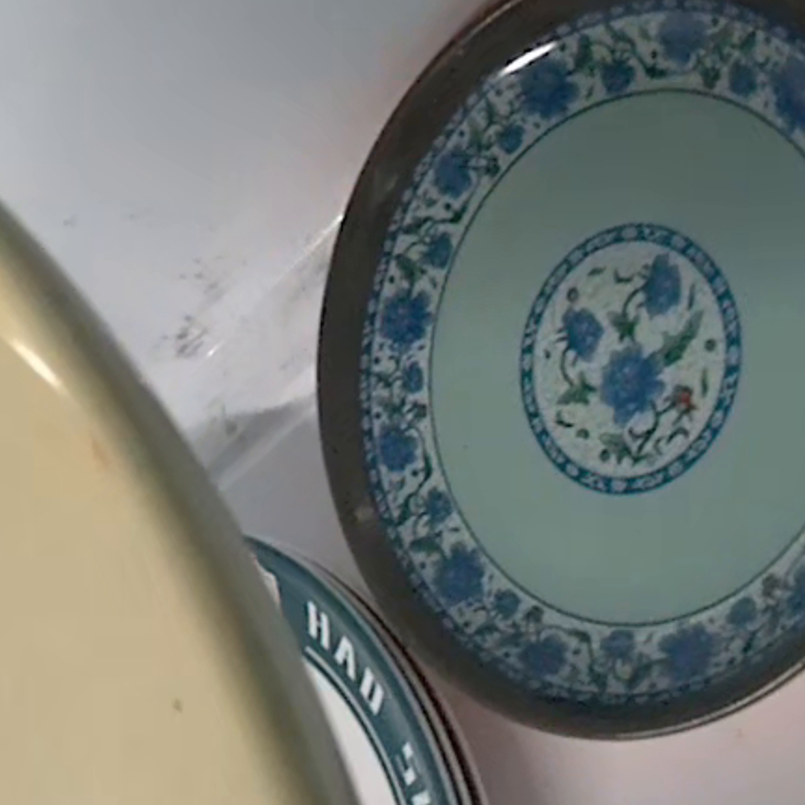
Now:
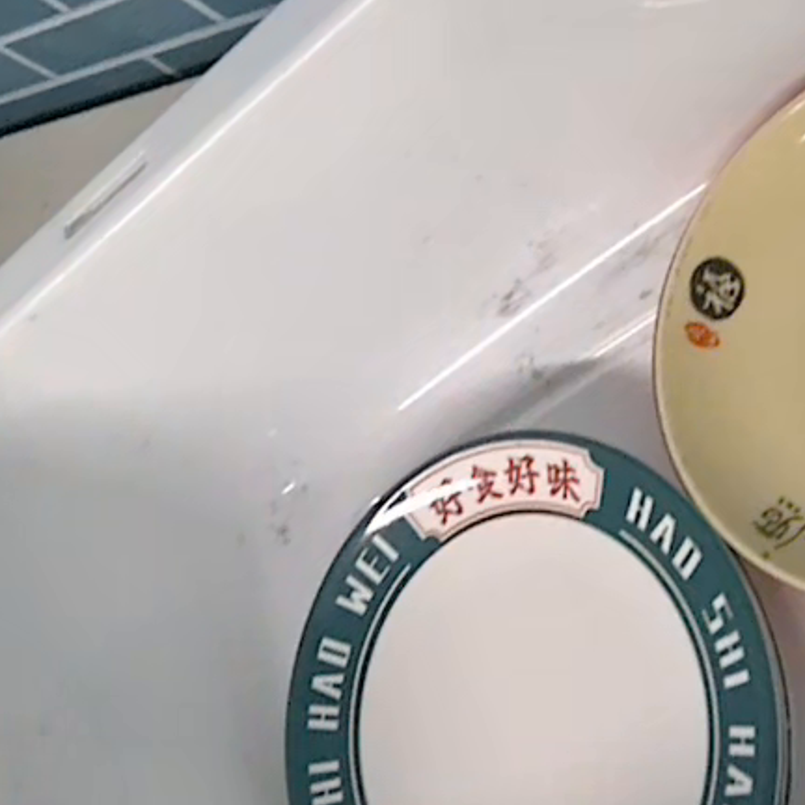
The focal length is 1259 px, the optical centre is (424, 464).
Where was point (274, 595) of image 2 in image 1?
hidden
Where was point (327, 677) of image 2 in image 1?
out of view
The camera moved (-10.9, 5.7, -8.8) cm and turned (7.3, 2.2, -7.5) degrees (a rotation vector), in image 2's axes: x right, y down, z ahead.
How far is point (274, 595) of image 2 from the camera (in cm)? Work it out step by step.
Match in image 1: hidden, so can't triangulate
Estimated depth ≈ 48.9 cm
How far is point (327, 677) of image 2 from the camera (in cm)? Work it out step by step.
Match in image 1: out of view, so can't triangulate
Estimated depth ≈ 44.3 cm
